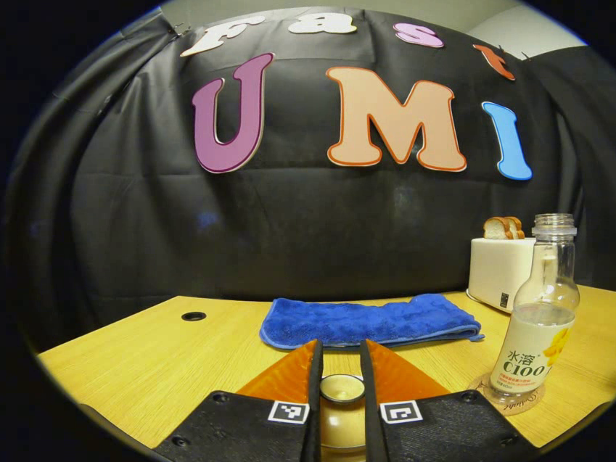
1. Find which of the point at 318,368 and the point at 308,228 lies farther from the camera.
point at 308,228
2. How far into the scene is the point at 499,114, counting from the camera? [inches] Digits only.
17.2
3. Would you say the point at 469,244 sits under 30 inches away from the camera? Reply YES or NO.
YES
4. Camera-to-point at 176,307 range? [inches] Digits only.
18.6
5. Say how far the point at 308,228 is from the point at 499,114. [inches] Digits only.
27.5
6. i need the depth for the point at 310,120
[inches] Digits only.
19.1
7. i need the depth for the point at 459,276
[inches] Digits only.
18.9
